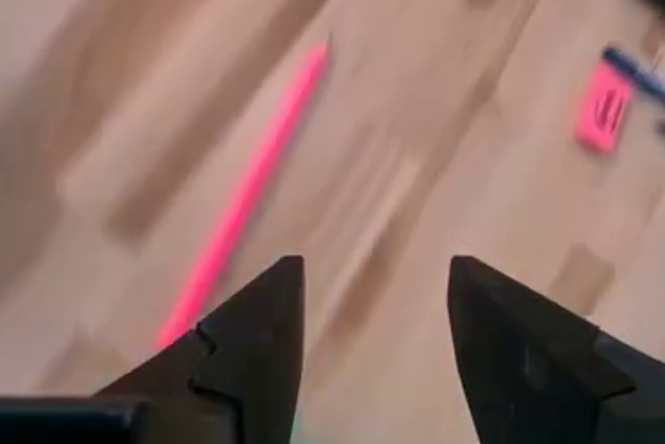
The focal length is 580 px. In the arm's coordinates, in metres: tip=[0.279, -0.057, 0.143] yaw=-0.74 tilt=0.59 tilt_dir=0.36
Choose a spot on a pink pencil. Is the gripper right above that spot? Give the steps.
Pink pencil: at (213, 261)
Going straight down, the gripper lands at: (253, 287)
Offset right in the image ≈ -0.019 m
Offset up in the image ≈ 0.011 m
Image right, in the arm's axes = (cos(yaw), sin(yaw)) = (cos(-0.74), sin(-0.74)) = (0.738, -0.674)
Image up, in the arm's axes = (-sin(yaw), cos(yaw)) = (0.674, 0.738)
Move = offset right × image right + offset up × image up = -0.019 × (0.738, -0.674) + 0.011 × (0.674, 0.738) = (-0.007, 0.021) m
New position = tip + move = (0.279, -0.057) + (-0.007, 0.021) = (0.272, -0.036) m
Distance to move = √((-0.007)² + 0.021²) = 0.022 m
Lined up (within 0.02 m)? 0.022 ≥ 0.02, so no
